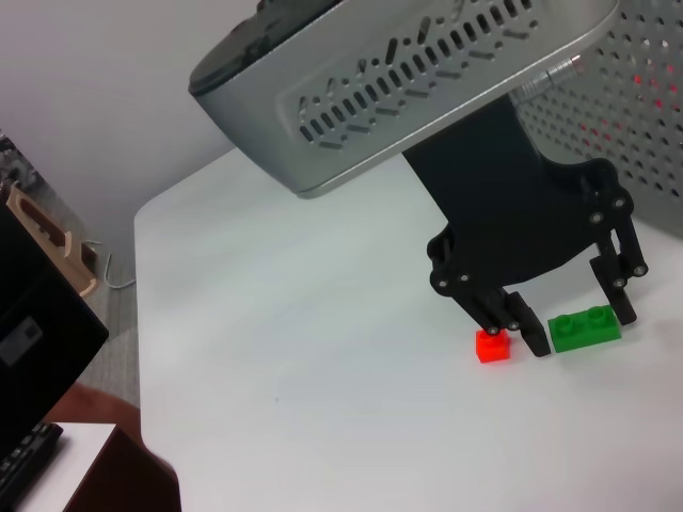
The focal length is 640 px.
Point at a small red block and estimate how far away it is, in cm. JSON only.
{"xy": [491, 346], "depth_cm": 33.6}
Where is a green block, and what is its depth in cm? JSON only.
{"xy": [584, 328], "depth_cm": 32.1}
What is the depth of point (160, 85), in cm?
72.2
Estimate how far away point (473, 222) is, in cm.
24.6
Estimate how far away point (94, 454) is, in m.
0.78
